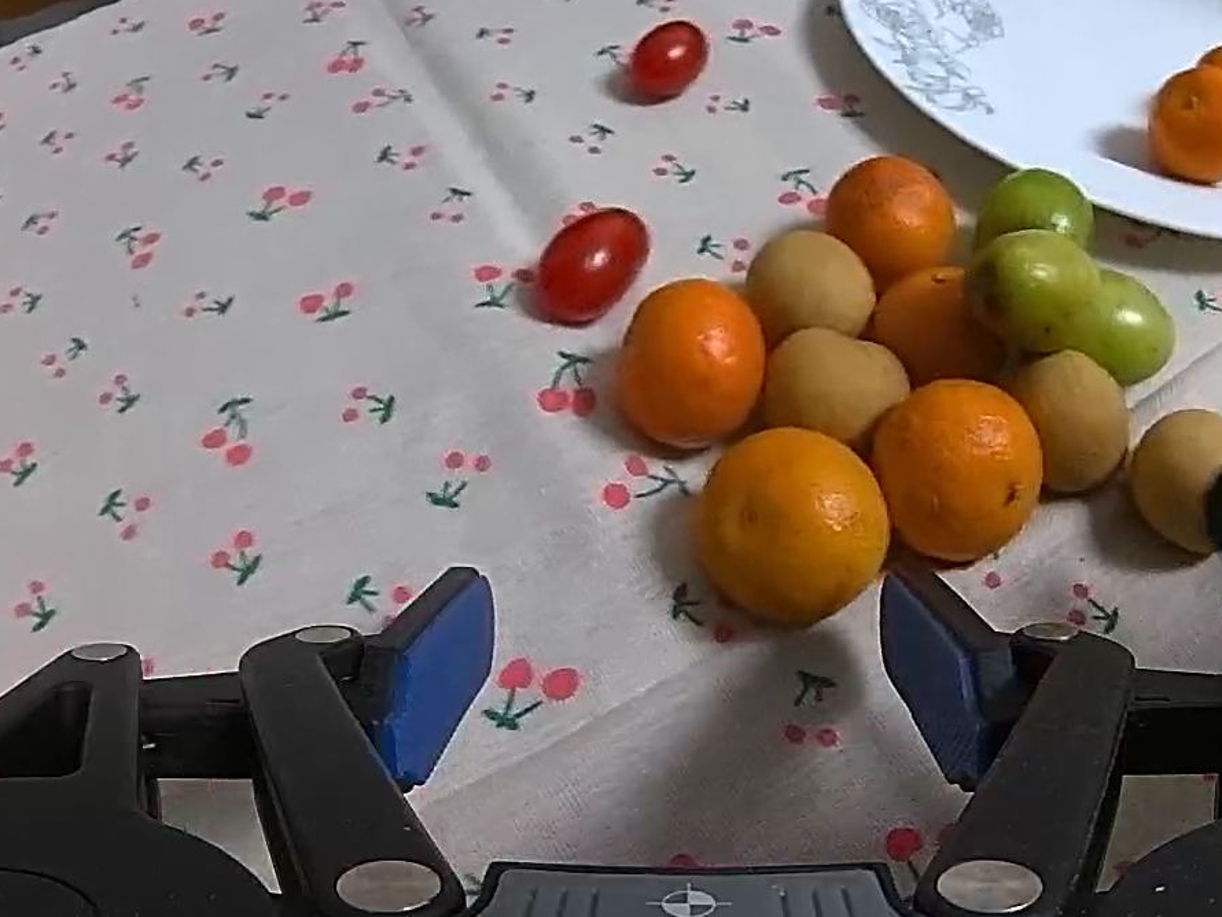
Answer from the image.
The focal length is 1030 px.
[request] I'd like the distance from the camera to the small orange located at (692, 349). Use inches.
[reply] 7.8 in, roughly.
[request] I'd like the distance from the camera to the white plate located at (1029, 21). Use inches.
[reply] 12.7 in, roughly.
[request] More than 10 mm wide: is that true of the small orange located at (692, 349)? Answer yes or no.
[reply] Yes
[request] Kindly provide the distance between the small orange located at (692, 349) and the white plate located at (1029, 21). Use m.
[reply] The distance is about 0.201 m.
